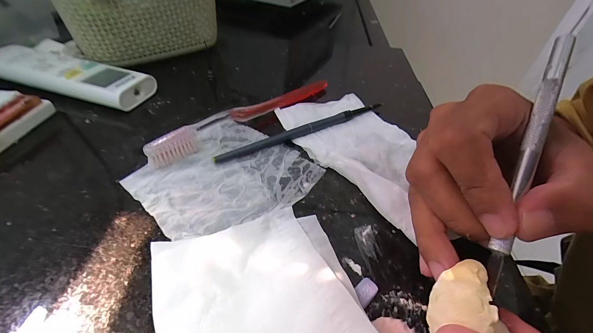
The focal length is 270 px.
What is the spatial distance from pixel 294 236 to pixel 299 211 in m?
0.022

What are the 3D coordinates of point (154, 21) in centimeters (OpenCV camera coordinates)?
(-15.3, -15.7, 28.6)

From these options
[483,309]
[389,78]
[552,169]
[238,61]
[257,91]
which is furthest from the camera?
[257,91]

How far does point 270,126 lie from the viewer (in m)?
0.240

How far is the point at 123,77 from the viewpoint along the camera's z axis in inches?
9.96

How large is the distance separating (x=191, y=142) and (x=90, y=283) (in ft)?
0.341

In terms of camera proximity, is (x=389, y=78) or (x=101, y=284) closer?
(x=101, y=284)

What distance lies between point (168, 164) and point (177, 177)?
1.4 centimetres

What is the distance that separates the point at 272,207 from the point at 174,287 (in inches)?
2.79

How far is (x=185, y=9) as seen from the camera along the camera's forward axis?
30.0 cm

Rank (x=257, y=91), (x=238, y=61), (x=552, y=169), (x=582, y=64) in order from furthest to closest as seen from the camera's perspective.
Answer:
(x=582, y=64), (x=257, y=91), (x=238, y=61), (x=552, y=169)

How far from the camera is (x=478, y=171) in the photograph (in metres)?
0.108

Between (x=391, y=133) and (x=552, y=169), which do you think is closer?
(x=552, y=169)

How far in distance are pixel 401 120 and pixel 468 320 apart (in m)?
0.195

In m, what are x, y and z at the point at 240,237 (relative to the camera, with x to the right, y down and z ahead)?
(-0.031, 0.040, 0.148)

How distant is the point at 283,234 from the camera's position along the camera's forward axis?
15.6 cm

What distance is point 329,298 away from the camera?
0.411ft

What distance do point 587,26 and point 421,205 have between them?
136.1 cm

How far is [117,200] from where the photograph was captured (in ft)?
0.566

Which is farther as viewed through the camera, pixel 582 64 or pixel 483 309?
pixel 582 64

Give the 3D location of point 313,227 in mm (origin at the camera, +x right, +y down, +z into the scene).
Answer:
(11, 37, 162)

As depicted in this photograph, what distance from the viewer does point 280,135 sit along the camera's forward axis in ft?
0.712

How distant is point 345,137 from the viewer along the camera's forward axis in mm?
225
